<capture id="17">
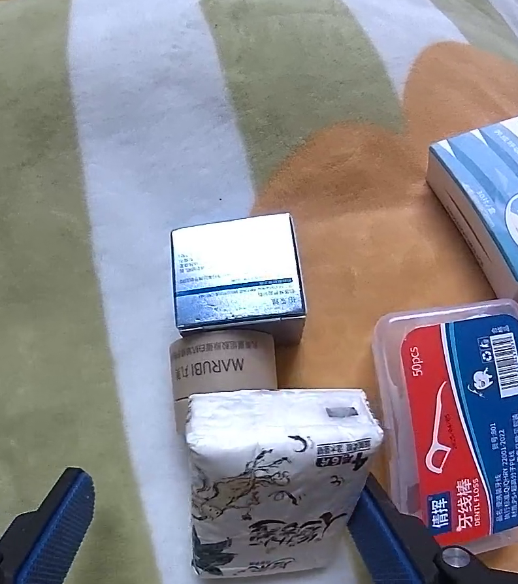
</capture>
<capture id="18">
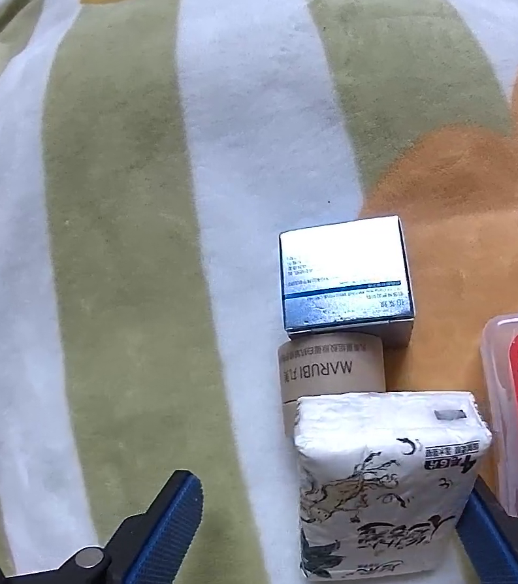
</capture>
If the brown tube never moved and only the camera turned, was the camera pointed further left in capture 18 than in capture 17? yes
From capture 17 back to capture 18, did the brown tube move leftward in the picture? no
